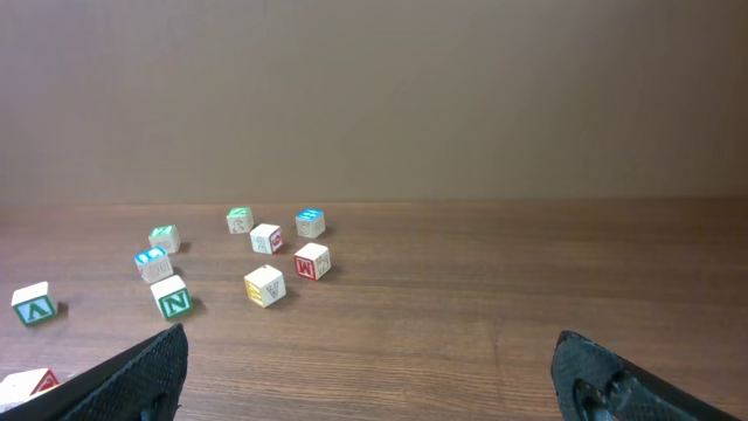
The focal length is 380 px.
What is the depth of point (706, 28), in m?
0.49
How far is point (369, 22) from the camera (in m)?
0.53
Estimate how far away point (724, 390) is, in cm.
28.2
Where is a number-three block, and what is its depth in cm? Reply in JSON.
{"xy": [312, 256], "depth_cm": 43.8}
